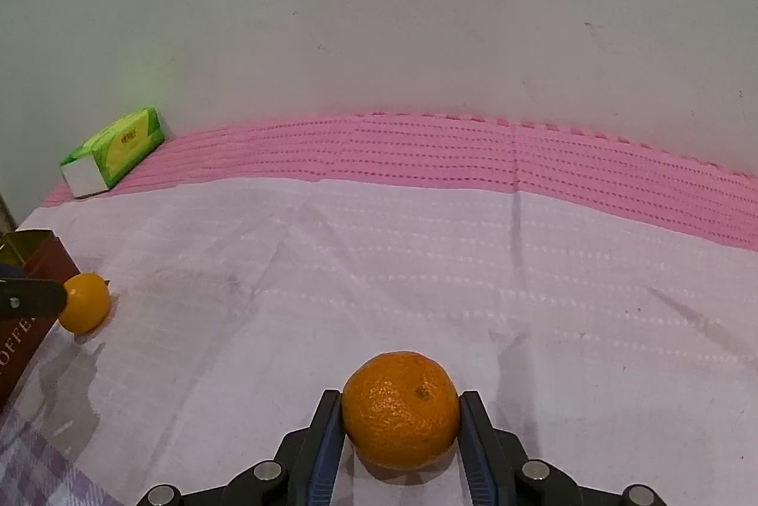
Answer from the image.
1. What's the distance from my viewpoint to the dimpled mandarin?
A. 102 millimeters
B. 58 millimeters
A
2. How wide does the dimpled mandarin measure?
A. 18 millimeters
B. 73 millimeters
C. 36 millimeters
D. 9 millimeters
C
